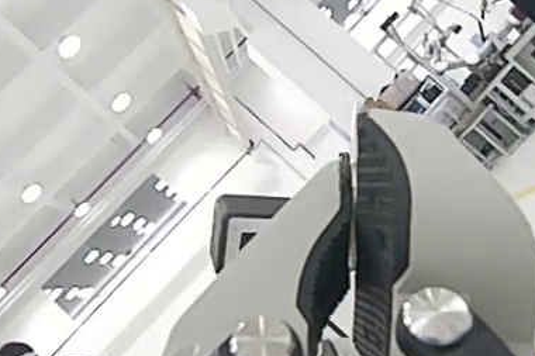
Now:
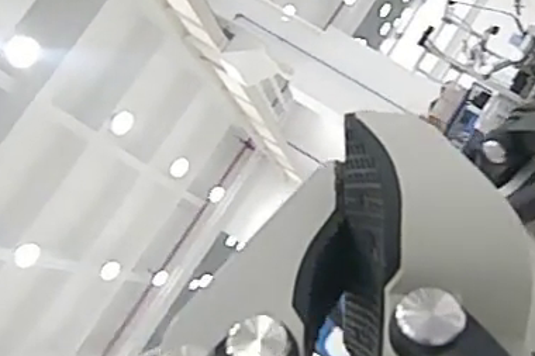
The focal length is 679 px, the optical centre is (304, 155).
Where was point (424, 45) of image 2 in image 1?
[386, 30]
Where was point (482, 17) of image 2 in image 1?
[447, 14]
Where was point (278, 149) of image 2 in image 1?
[223, 103]
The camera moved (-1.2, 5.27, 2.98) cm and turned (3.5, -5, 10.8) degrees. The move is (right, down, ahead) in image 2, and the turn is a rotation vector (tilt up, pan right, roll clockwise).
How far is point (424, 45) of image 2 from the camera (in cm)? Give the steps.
Match in image 1: (386, 30)
Lens distortion: small
Corrected for the turn = (386, 30) rotated by (-3.5, 5, -10.8) degrees = (424, 52)
Parallax in y = 52 − 45 = 7 px, too small to triangulate
Estimated depth ≈ 627.2 cm
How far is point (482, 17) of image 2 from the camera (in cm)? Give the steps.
Match in image 1: (447, 14)
Lens distortion: small
Corrected for the turn = (447, 14) rotated by (-3.5, 5, -10.8) degrees = (482, 24)
Parallax in y = 24 − 17 = 7 px, too small to triangulate
Estimated depth ≈ 621.3 cm
